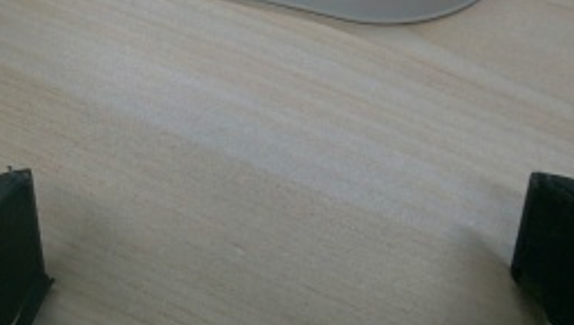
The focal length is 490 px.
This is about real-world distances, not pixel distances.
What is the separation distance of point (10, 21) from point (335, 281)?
0.103 metres

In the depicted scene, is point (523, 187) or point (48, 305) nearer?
point (48, 305)

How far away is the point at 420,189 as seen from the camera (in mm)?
109

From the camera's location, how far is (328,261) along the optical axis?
0.100 meters

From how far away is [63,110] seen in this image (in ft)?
0.357

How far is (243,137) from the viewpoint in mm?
110

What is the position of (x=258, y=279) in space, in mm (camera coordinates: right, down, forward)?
(-6, 23, 96)

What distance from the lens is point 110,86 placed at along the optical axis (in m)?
0.113

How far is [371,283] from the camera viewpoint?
9.9 centimetres

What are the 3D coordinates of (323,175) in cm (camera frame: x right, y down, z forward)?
(0.8, 0.3, 10.8)

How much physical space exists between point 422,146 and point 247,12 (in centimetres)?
5.6

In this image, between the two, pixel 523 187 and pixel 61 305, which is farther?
pixel 523 187

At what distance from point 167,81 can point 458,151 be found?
0.226 feet

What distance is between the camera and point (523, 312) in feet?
0.325

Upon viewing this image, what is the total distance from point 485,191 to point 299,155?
0.040m

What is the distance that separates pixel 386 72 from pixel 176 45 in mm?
52

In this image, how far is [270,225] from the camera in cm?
10.2

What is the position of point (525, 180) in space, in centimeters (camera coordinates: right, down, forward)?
(5.1, 0.4, 11.2)

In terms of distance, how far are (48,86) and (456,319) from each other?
0.336ft

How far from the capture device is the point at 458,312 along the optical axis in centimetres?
9.8
